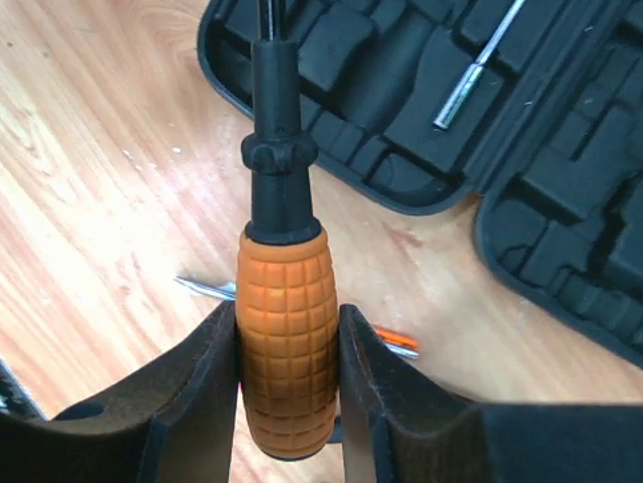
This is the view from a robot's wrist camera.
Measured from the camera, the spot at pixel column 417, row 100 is 0.250 m away.
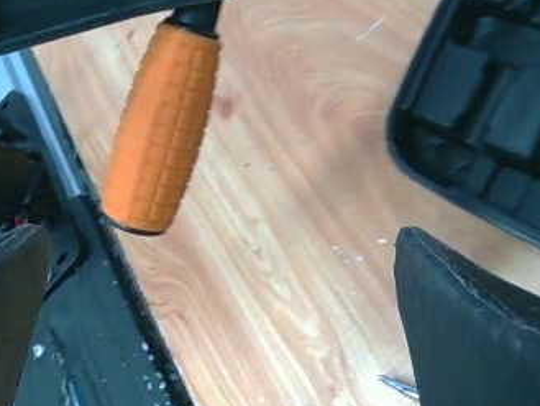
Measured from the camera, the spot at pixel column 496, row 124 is 0.277 m away.
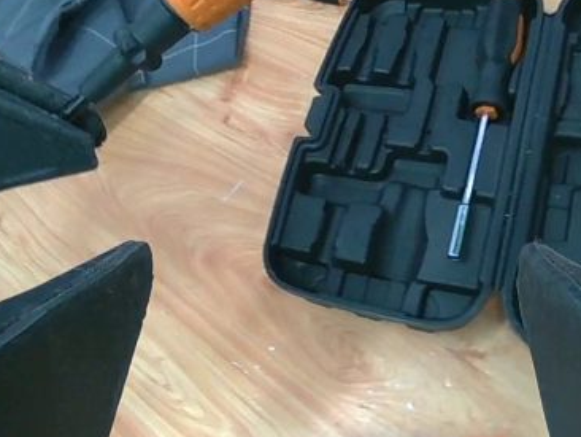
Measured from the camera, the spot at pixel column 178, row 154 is 0.497 m away.
